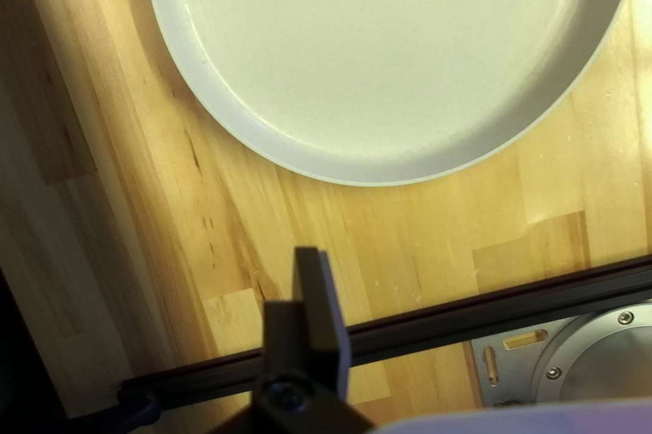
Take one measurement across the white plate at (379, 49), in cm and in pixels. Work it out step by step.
Physical size: about 22.5 cm
Edge pixels: (173, 58), (590, 58)
Size in the image = 590 - 173 = 417 px
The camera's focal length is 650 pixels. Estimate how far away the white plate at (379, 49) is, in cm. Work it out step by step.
Distance = focal length * physical size / size in the image = 650 * 22.5 / 417 = 35.1 cm
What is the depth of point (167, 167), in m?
0.393
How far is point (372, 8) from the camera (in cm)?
35.5
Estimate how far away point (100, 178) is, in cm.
39.7
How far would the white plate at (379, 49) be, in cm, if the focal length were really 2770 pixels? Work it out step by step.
Distance = focal length * physical size / size in the image = 2770 * 22.5 / 417 = 149.5 cm
